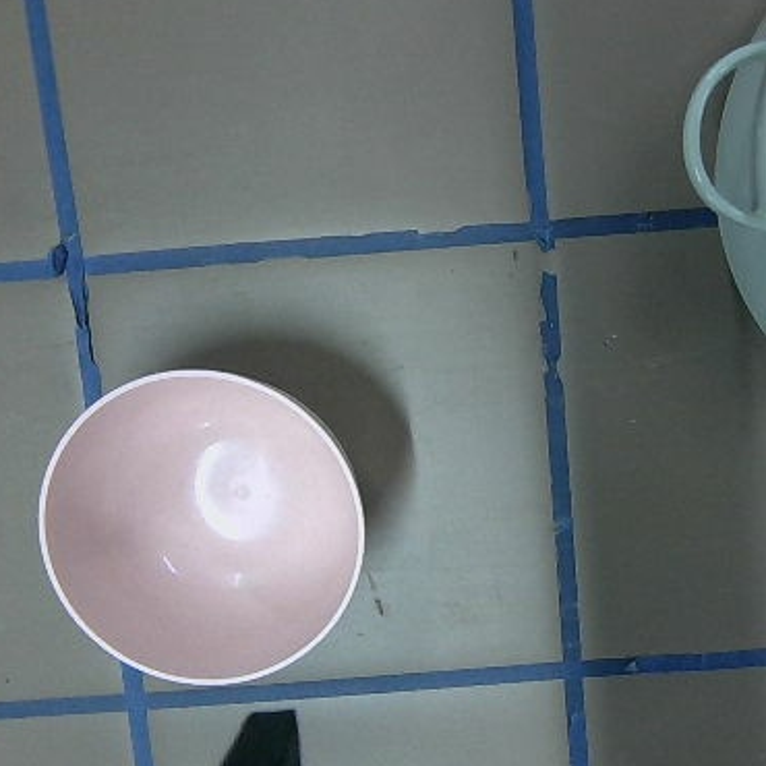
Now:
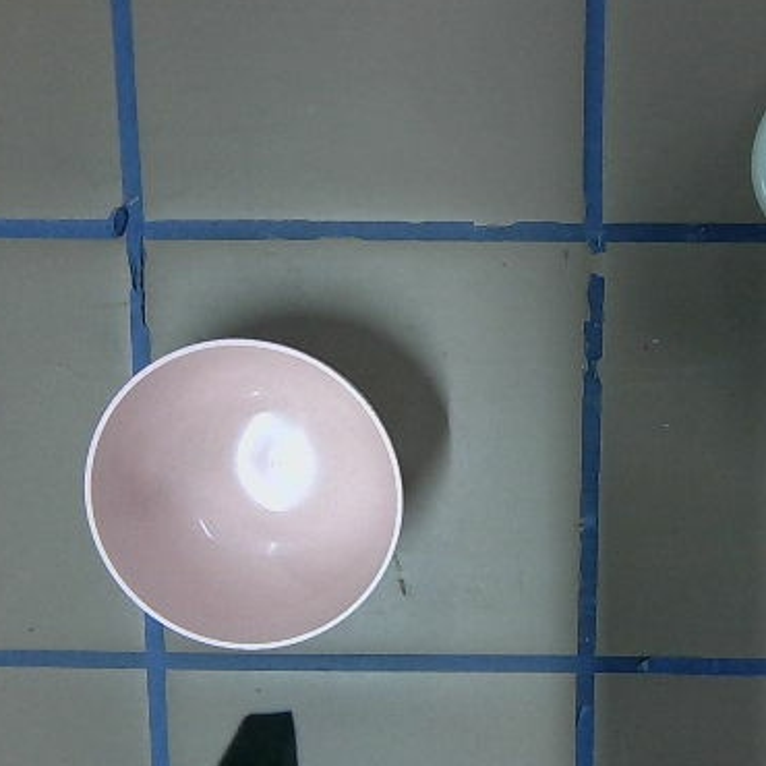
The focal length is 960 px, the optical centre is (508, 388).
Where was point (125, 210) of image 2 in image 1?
[63, 247]
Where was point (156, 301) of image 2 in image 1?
[102, 337]
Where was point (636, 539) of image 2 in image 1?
[612, 538]
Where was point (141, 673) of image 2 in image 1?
[123, 716]
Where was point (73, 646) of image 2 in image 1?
[51, 695]
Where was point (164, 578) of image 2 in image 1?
[131, 619]
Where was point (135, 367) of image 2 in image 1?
[85, 406]
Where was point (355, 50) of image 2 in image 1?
[281, 66]
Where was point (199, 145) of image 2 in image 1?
[132, 176]
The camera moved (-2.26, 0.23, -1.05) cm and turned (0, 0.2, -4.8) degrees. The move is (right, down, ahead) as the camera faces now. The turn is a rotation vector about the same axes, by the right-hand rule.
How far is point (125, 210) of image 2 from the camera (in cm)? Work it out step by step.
Same point in image 1: (63, 247)
Lens distortion: small
Corrected for the turn = (63, 247) rotated by (0, -0.2, 4.8) degrees = (72, 210)
Parallax in x = 72 - 125 = -53 px
Pixels from centre = 72 - 508 = -436 px
Depth = (focal length * move right - pixels from centre * move ahead) / parallax = (960 * (-2.26) - (-436) * (-1.05)) / (-53) = (-2169.6 - 457.8) / (-53) = -2627.4 / (-53) = 49.6 cm
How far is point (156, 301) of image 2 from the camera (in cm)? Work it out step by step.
Same point in image 1: (102, 337)
Lens distortion: small
Corrected for the turn = (102, 337) rotated by (0, -0.2, 4.8) degrees = (104, 303)
Parallax in x = 104 - 156 = -52 px
Pixels from centre = 104 - 508 = -404 px
Depth = (focal length * move right - pixels from centre * move ahead) / parallax = (960 * (-2.26) - (-404) * (-1.05)) / (-52) = (-2169.6 - 424.2) / (-52) = -2593.8 / (-52) = 49.9 cm
